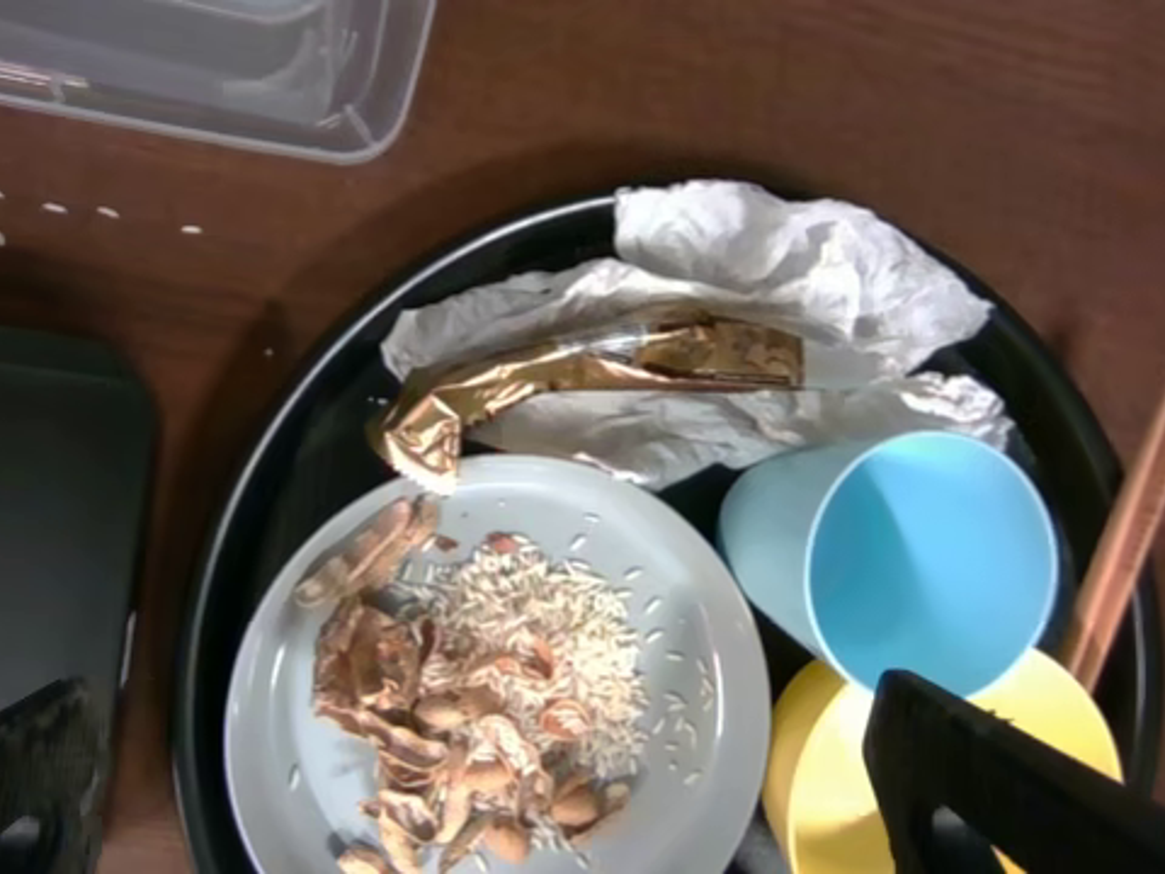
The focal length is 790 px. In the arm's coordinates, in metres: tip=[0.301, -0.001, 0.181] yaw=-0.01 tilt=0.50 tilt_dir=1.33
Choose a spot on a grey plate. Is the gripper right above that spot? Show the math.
Grey plate: at (709, 605)
Where the gripper would land: (424, 549)
Gap right in the picture ≈ 0.103 m
Gap up in the picture ≈ -0.021 m
Picture right, in the arm's axes = (cos(yaw), sin(yaw)) = (cos(-0.01), sin(-0.01)) = (1.000, -0.010)
Picture up, in the arm's axes = (-sin(yaw), cos(yaw)) = (0.010, 1.000)
Move = gap right × picture right + gap up × picture up = 0.103 × (1.000, -0.010) + (-0.021) × (0.010, 1.000) = (0.103, -0.022) m
New position = tip + move = (0.301, -0.001) + (0.103, -0.022) = (0.404, -0.023) m
Distance to move = √(0.103² + (-0.022)²) = 0.105 m
Lined up (within 0.02 m)? 0.105 ≥ 0.02, so no
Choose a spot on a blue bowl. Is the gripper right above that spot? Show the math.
Blue bowl: at (928, 559)
Where the gripper would land: (424, 549)
Gap right in the picture ≈ 0.164 m
Gap up in the picture ≈ 0.000 m
Picture right, in the arm's axes = (cos(yaw), sin(yaw)) = (cos(-0.01), sin(-0.01)) = (1.000, -0.010)
Picture up, in the arm's axes = (-sin(yaw), cos(yaw)) = (0.010, 1.000)
Move = gap right × picture right + gap up × picture up = 0.164 × (1.000, -0.010) + 0.000 × (0.010, 1.000) = (0.164, -0.002) m
New position = tip + move = (0.301, -0.001) + (0.164, -0.002) = (0.465, -0.003) m
Distance to move = √(0.164² + (-0.002)²) = 0.164 m
Lined up (within 0.02 m)? 0.164 ≥ 0.02, so no
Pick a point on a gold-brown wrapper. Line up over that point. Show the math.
Gold-brown wrapper: at (561, 377)
Where the gripper would land: (424, 549)
Gap right in the picture ≈ 0.046 m
Gap up in the picture ≈ 0.060 m
Picture right, in the arm's axes = (cos(yaw), sin(yaw)) = (cos(-0.01), sin(-0.01)) = (1.000, -0.010)
Picture up, in the arm's axes = (-sin(yaw), cos(yaw)) = (0.010, 1.000)
Move = gap right × picture right + gap up × picture up = 0.046 × (1.000, -0.010) + 0.060 × (0.010, 1.000) = (0.047, 0.060) m
New position = tip + move = (0.301, -0.001) + (0.047, 0.060) = (0.348, 0.059) m
Distance to move = √(0.047² + 0.060²) = 0.076 m
Already lined up (within 0.02 m)? 0.076 ≥ 0.02, so no
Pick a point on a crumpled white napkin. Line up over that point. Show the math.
Crumpled white napkin: at (780, 256)
Where the gripper would land: (424, 549)
Gap right in the picture ≈ 0.123 m
Gap up in the picture ≈ 0.104 m
Picture right, in the arm's axes = (cos(yaw), sin(yaw)) = (cos(-0.01), sin(-0.01)) = (1.000, -0.010)
Picture up, in the arm's axes = (-sin(yaw), cos(yaw)) = (0.010, 1.000)
Move = gap right × picture right + gap up × picture up = 0.123 × (1.000, -0.010) + 0.104 × (0.010, 1.000) = (0.124, 0.103) m
New position = tip + move = (0.301, -0.001) + (0.124, 0.103) = (0.425, 0.102) m
Distance to move = √(0.124² + 0.103²) = 0.161 m
Already lined up (within 0.02 m)? 0.161 ≥ 0.02, so no
